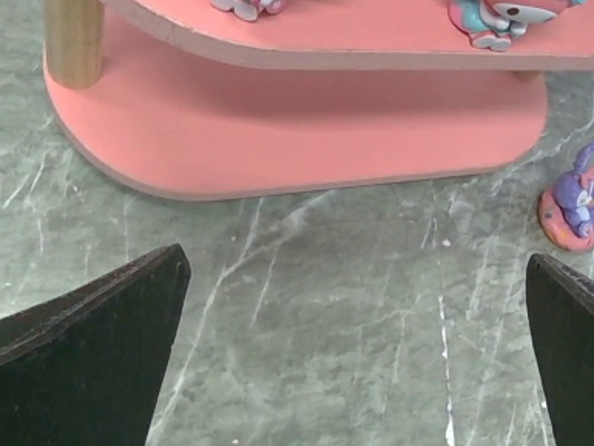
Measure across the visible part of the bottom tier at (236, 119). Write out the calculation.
Actual size ≈ 33.5 cm
Endpoints: (50, 92), (511, 160)
Size in the image = √((511 − 50)² + (160 − 92)²) = 466 px
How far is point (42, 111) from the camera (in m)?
0.38
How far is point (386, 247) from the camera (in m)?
0.45
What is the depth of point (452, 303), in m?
0.46
